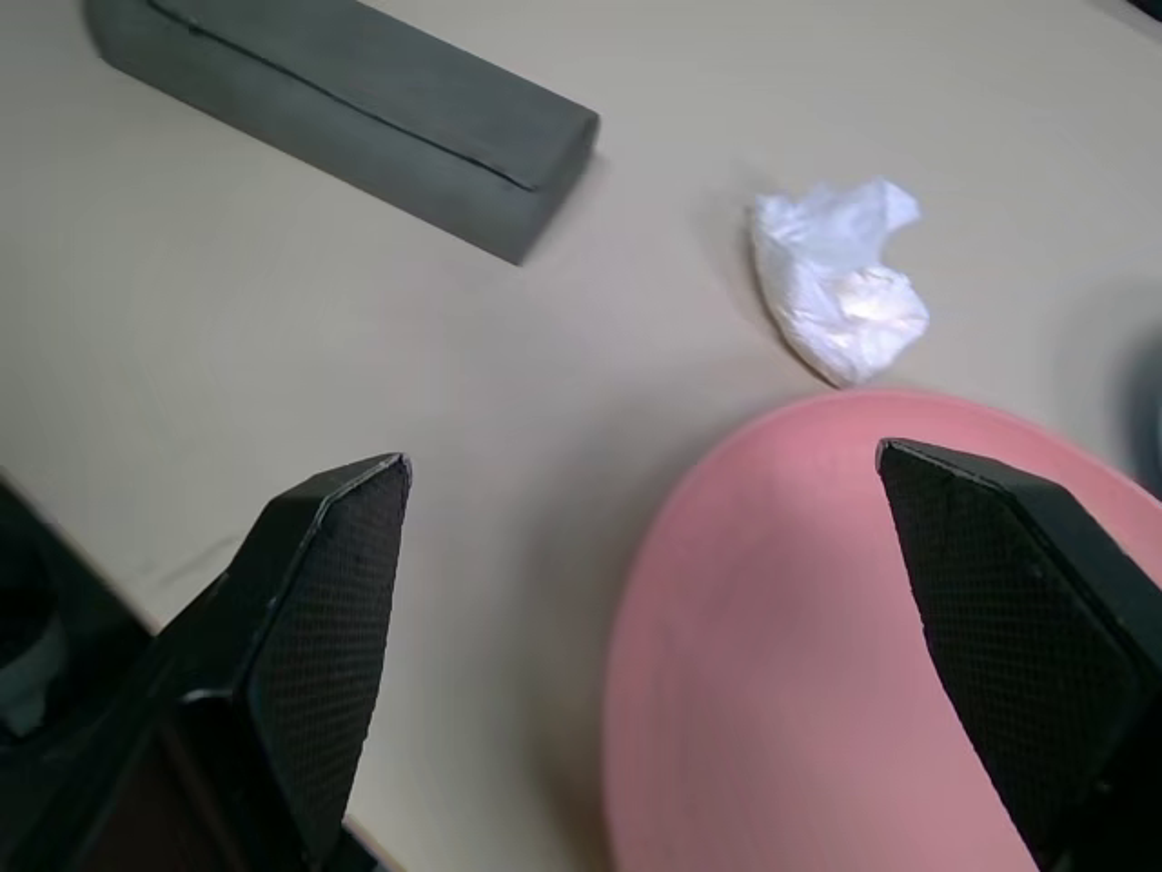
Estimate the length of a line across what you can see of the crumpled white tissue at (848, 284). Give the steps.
Actual size ≈ 4.7 cm
Edge pixels: (763, 296), (907, 277)
Apparent size = √((907 − 763)² + (296 − 277)²) = 145 px
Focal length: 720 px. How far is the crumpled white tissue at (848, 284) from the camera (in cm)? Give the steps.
Depth = focal length × actual size / apparent size = 720 × 4.7 / 145 = 23.3 cm
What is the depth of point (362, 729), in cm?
7.8
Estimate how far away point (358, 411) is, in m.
0.19
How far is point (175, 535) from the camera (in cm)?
16.7
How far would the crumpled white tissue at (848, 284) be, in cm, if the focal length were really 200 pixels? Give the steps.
Depth = focal length × actual size / apparent size = 200 × 4.7 / 145 = 6.5 cm
